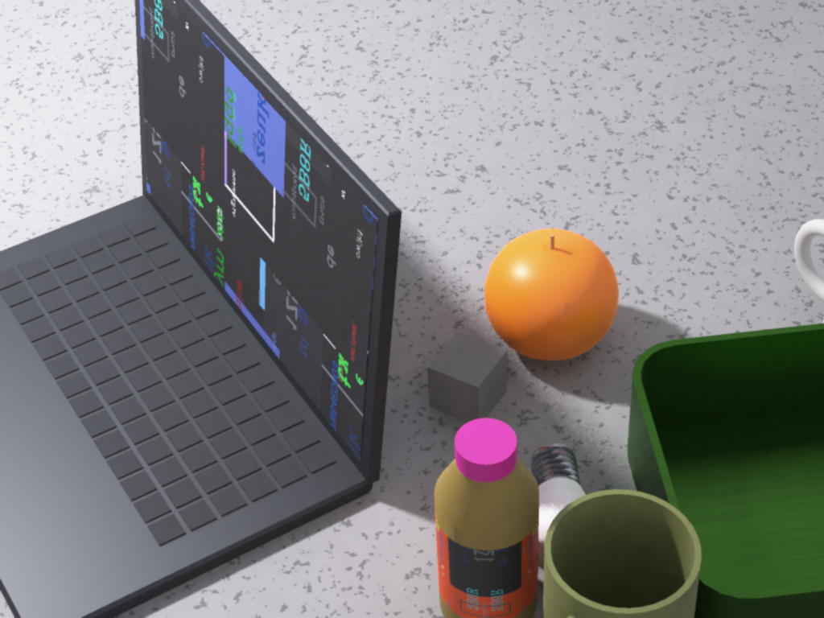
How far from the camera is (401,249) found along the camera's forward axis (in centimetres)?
108.8

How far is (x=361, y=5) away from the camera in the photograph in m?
1.302

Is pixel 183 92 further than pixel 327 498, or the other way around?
pixel 183 92

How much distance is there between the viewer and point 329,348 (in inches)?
36.14

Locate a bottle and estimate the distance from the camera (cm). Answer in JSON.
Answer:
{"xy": [487, 526], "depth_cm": 79.9}

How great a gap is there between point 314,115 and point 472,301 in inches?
9.11

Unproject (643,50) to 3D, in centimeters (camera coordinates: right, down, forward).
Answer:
(17.5, -19.6, 124.1)

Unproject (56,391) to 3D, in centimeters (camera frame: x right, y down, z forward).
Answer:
(-21.4, 5.0, 98.9)

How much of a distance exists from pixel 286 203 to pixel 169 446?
0.527ft

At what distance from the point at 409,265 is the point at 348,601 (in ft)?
0.885

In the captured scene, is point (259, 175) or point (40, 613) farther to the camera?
point (259, 175)

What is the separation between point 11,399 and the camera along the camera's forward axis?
986 millimetres

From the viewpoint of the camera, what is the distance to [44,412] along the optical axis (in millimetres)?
977

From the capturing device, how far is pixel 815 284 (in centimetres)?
101.1

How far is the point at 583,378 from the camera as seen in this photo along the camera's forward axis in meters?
0.995

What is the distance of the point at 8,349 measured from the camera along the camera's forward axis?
1.017 m

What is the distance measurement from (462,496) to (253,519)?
16.1 cm
